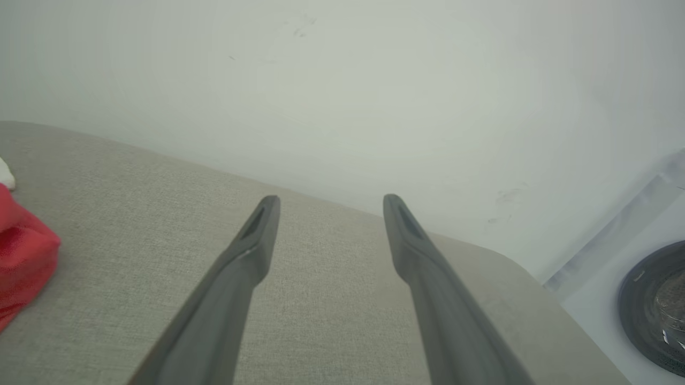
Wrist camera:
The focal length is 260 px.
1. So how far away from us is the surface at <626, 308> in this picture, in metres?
1.040 metres.
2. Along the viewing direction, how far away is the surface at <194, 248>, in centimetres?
It's about 27.6 centimetres away.
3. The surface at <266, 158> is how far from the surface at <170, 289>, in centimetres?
That's roughly 41.4 centimetres.
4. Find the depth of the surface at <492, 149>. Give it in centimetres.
That's 71.6 centimetres.
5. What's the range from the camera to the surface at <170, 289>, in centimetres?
The depth is 22.9 centimetres.
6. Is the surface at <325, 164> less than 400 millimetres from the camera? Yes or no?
no
